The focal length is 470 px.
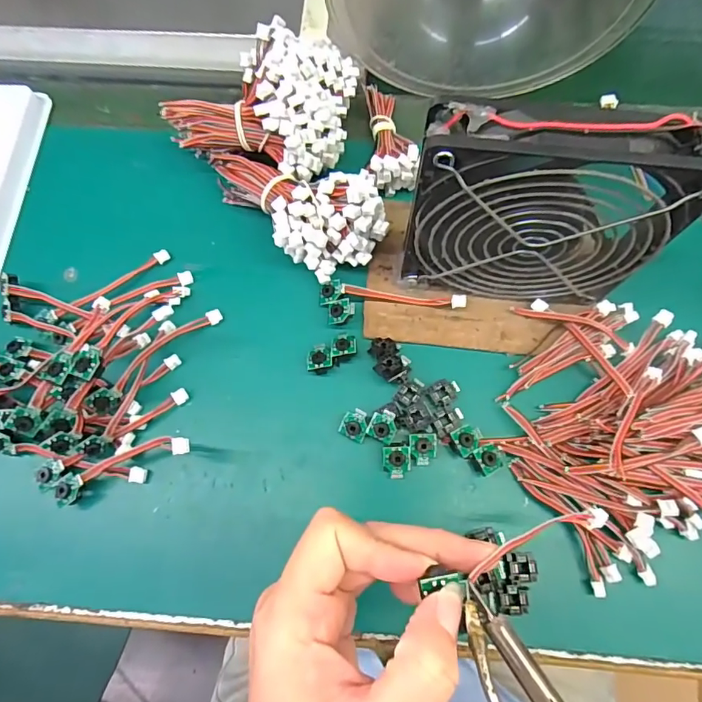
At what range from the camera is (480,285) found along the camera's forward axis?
0.28 m

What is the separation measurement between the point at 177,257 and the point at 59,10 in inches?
11.71

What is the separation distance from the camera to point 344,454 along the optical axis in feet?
0.87

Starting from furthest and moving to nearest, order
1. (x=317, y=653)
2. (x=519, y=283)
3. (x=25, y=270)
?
(x=25, y=270) > (x=519, y=283) > (x=317, y=653)

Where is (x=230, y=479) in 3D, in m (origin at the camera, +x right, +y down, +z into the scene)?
(-0.067, 0.072, 0.265)

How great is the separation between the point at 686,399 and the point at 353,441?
0.589 feet

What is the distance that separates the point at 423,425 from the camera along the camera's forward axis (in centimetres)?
26.2

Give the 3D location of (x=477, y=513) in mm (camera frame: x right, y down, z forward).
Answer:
(69, 88, 259)

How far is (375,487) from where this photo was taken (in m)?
0.26

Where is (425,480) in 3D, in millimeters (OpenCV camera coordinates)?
(41, 71, 262)

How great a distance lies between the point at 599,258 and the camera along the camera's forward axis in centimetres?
23.9

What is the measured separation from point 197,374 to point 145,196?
135 millimetres

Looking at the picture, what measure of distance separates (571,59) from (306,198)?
19.4 centimetres

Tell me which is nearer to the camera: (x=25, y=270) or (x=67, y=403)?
(x=67, y=403)

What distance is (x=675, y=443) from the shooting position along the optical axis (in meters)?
0.24

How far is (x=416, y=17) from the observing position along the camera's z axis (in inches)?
12.05

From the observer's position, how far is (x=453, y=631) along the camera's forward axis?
15.5 centimetres

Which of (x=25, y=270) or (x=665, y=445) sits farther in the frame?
(x=25, y=270)

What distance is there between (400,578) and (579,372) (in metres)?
0.18

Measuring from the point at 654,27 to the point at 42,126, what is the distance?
46.9 cm

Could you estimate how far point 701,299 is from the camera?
0.994ft

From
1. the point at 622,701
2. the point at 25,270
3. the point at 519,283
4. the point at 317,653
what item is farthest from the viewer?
the point at 622,701

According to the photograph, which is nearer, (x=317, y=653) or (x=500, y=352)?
(x=317, y=653)
